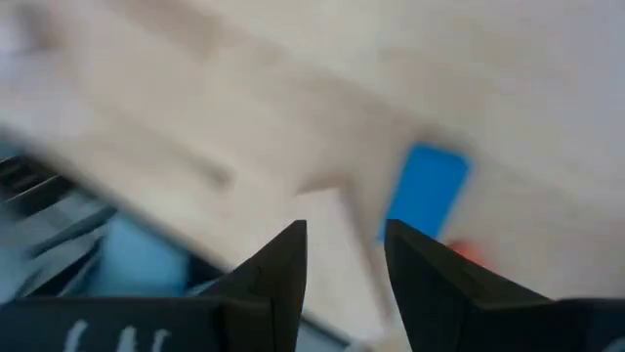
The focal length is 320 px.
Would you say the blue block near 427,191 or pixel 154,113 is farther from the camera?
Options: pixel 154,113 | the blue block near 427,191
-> pixel 154,113
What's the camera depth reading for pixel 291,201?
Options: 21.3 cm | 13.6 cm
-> 21.3 cm
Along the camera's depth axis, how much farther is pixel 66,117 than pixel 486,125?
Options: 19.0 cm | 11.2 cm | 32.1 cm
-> 11.2 cm
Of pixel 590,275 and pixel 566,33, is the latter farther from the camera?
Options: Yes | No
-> No
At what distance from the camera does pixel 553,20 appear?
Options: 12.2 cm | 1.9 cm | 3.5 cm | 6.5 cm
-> 12.2 cm
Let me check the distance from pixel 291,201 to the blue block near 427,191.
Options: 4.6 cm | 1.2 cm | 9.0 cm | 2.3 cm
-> 9.0 cm
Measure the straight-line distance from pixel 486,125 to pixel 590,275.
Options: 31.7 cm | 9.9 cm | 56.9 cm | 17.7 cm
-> 9.9 cm
